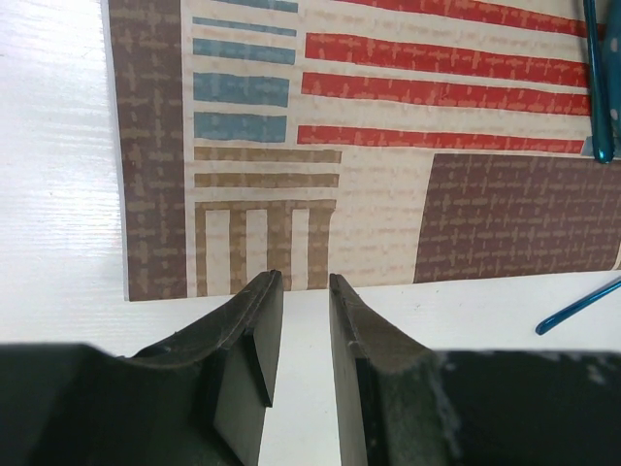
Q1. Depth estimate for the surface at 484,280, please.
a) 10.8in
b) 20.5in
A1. a

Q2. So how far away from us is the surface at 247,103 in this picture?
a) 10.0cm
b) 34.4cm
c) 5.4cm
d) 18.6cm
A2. d

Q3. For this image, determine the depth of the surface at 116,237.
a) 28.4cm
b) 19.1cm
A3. b

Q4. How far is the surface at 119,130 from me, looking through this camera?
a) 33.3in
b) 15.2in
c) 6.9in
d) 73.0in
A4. c

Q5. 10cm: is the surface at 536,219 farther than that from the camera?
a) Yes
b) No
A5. a

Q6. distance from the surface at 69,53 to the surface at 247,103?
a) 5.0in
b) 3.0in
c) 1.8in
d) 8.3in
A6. b

